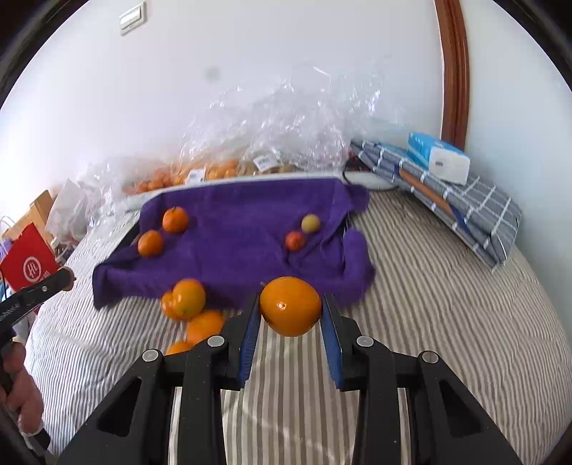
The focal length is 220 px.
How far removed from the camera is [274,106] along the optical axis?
0.39m

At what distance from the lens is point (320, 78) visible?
298 mm

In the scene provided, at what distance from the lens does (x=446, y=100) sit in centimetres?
37.3

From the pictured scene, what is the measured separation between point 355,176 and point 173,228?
0.30 metres

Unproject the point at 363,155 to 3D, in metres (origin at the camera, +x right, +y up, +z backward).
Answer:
(0.131, 0.156, -0.357)

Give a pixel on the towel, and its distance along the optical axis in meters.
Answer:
(243, 233), 0.284 meters

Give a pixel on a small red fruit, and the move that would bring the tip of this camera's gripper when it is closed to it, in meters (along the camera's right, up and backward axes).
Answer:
(295, 240), offset (0.005, 0.039, -0.115)

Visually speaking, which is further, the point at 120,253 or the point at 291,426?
the point at 120,253

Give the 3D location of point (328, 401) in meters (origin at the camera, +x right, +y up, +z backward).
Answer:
(0.029, -0.121, -0.135)

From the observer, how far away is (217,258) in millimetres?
257

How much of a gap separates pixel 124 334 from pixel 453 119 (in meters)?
0.78

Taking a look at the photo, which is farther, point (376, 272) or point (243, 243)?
point (243, 243)

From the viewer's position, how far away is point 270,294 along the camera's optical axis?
0.11 m

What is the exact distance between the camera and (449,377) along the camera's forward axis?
0.165 ft

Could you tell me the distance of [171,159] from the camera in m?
0.48

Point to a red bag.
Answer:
[30,261]

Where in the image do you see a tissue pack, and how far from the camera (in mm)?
[437,157], 293 mm

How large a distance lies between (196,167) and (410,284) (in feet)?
1.51

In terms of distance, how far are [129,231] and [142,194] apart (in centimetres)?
15.2

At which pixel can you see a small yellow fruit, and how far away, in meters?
[311, 224], 0.267 meters

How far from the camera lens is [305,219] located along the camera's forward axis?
0.893 feet

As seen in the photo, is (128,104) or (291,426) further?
(128,104)
